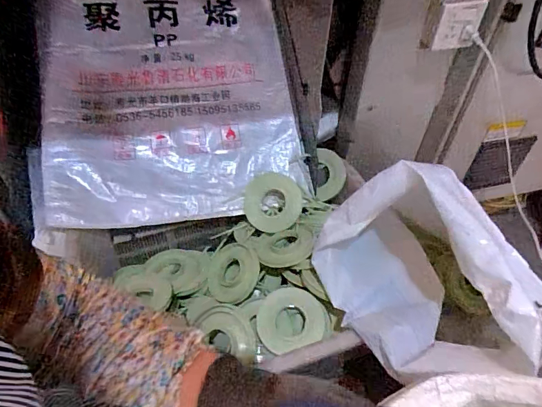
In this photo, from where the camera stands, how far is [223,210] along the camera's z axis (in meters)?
0.90

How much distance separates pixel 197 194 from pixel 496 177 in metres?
0.74

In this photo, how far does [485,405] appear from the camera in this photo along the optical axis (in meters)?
0.44

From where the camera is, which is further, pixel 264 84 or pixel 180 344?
pixel 264 84

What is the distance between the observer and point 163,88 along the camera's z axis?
934 mm

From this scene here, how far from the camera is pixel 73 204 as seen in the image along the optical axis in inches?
32.44

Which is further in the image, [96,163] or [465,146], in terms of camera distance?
[465,146]

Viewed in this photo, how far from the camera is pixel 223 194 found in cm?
91.2

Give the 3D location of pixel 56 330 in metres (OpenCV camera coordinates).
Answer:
(-0.189, 0.112, 0.353)

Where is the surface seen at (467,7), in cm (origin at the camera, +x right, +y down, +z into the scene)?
(33.6, -33.6, 68.7)

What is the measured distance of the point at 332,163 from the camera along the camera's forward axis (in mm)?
964

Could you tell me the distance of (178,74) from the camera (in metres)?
0.94

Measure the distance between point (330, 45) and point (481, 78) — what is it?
315mm

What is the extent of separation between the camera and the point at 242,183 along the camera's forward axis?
0.92 m

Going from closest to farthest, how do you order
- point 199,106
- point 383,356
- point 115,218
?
point 383,356 → point 115,218 → point 199,106

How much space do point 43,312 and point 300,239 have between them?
0.59 metres

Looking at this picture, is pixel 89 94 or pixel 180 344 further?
pixel 89 94

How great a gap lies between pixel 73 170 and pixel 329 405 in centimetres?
74.9

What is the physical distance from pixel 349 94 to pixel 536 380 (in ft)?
2.22

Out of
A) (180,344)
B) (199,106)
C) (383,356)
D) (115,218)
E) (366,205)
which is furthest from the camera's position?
(199,106)

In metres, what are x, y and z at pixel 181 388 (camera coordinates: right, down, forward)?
(-0.074, 0.152, 0.330)

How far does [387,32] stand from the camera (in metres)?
0.78

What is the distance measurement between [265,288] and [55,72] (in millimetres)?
662
